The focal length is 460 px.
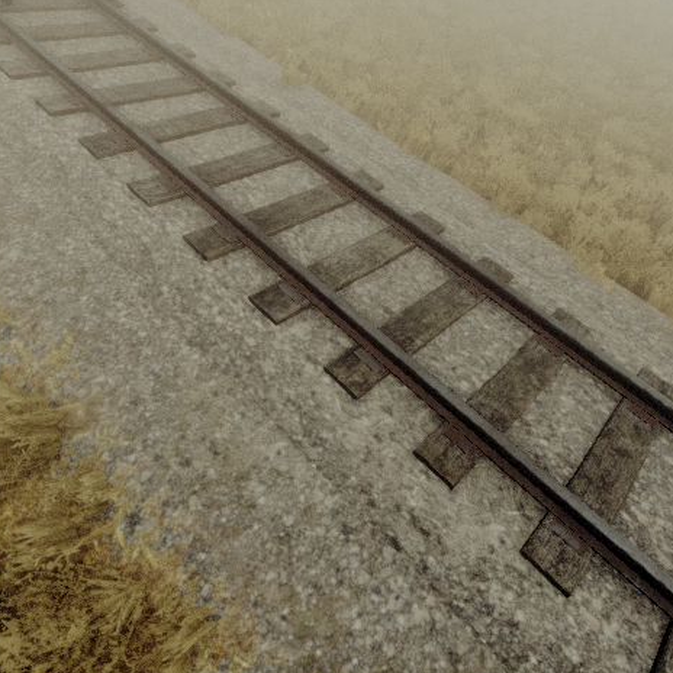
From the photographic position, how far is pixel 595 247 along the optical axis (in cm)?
658

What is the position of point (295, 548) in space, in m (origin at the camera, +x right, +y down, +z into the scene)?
(-0.26, 1.40, 3.08)

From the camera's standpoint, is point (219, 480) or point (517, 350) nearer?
point (219, 480)

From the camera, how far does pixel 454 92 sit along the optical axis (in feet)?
31.3

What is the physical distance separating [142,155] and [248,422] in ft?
11.4

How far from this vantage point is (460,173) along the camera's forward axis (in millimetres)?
7188

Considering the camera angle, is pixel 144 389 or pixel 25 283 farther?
pixel 25 283

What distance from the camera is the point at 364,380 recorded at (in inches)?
149

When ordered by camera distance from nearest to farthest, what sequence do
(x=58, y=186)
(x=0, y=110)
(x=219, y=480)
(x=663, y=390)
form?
(x=219, y=480) < (x=663, y=390) < (x=58, y=186) < (x=0, y=110)

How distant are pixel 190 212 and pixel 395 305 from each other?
232 cm

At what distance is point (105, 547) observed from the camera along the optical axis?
10.7 feet

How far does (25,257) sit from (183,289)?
1432 mm

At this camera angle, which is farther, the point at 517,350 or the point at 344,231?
the point at 344,231

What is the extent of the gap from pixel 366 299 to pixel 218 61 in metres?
5.37

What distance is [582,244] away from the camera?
6.37 meters

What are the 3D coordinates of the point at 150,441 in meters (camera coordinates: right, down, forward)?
(-1.32, 0.75, 3.47)

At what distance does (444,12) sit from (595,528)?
44.1ft

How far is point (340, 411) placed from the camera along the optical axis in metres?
3.64

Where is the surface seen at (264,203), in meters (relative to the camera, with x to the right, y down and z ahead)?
(-0.77, -1.46, 5.24)

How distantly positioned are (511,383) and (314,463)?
1851 mm

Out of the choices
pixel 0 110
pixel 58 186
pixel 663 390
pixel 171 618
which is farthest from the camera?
pixel 0 110

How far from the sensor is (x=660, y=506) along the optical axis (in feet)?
11.2

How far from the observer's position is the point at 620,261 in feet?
19.4
